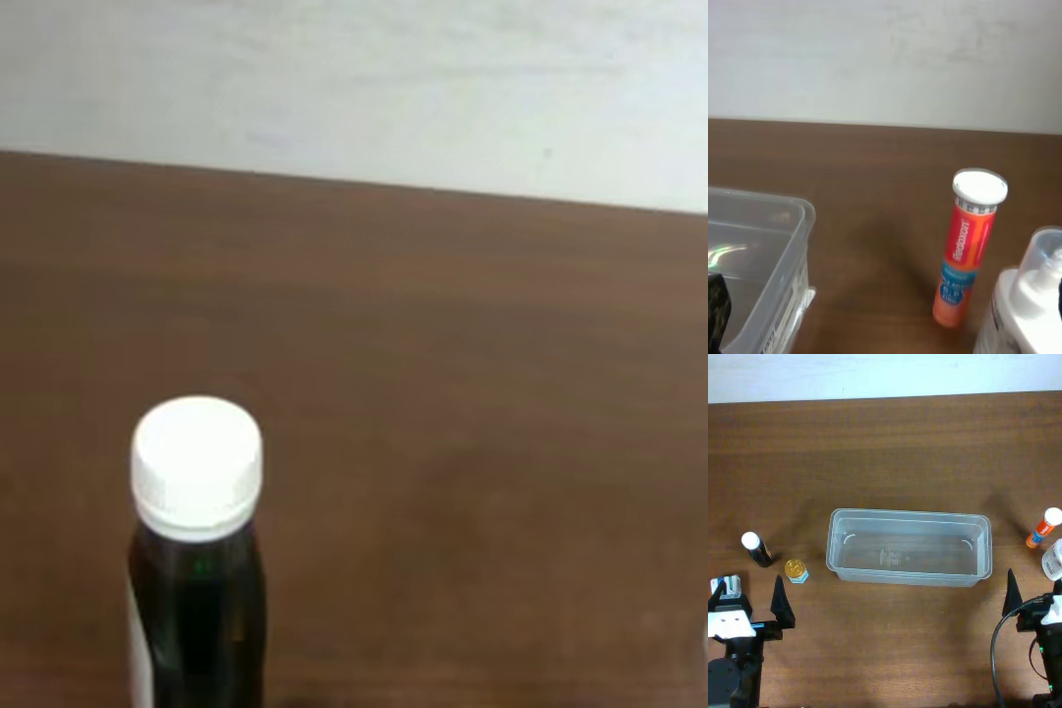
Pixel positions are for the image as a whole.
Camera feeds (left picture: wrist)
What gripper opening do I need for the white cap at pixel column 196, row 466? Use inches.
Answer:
1.1in
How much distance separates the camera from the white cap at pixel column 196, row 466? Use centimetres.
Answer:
20.2cm
